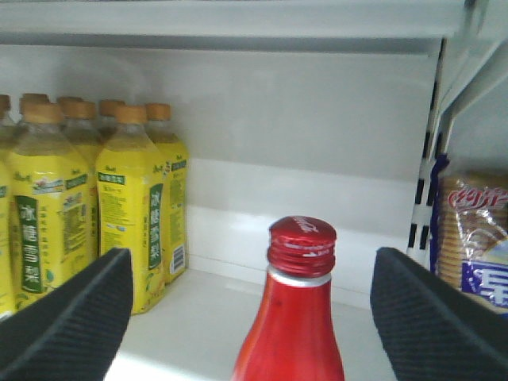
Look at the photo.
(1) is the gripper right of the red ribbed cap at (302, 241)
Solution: No.
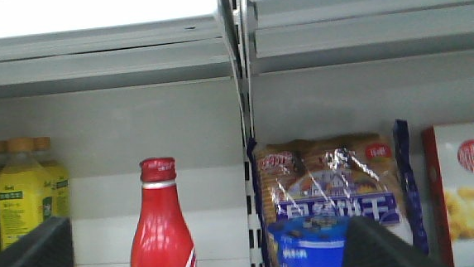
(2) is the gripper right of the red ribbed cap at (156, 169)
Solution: Yes.
